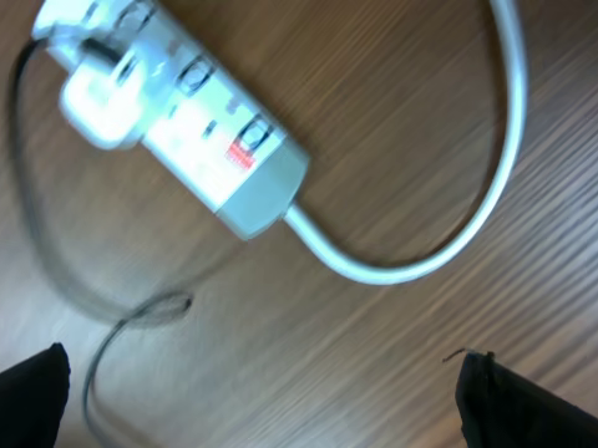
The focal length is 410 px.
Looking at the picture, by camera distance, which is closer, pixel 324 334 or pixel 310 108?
pixel 310 108

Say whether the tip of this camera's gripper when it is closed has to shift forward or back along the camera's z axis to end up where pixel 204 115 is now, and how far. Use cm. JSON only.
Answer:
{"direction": "forward", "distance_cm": 16.4}

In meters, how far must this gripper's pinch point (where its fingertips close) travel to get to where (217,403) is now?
0.256

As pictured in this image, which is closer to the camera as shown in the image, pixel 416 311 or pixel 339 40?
pixel 339 40

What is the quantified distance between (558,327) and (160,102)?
313mm

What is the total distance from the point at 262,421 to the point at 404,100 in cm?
26.4

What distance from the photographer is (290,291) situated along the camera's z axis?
11.88 inches

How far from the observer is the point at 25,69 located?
0.282 meters

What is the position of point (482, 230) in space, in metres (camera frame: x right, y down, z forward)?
(0.126, 0.005, 0.290)

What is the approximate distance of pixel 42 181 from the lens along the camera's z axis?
0.294 m

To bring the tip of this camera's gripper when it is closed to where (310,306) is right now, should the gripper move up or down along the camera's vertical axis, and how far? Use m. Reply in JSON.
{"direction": "down", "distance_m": 0.027}

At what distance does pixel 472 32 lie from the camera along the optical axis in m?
0.270

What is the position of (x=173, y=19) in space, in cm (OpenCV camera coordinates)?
(-8.7, -14.2, 27.2)

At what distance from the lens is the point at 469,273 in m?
0.296

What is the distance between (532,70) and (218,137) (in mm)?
208

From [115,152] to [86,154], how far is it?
23 millimetres

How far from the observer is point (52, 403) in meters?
0.084

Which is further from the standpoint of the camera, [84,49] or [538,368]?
[538,368]

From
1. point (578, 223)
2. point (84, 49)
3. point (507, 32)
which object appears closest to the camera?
point (84, 49)

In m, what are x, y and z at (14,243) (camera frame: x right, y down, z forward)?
(-0.228, 0.016, 0.303)

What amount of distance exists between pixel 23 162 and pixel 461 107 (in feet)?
1.056

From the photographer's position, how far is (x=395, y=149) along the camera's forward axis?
0.929 ft

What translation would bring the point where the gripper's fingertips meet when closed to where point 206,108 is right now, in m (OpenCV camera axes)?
(-0.052, -0.109, 0.164)

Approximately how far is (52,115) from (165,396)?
237mm

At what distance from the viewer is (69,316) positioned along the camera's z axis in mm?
311

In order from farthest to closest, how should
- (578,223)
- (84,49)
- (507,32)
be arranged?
(578,223)
(507,32)
(84,49)

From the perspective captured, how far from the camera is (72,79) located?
22.7cm
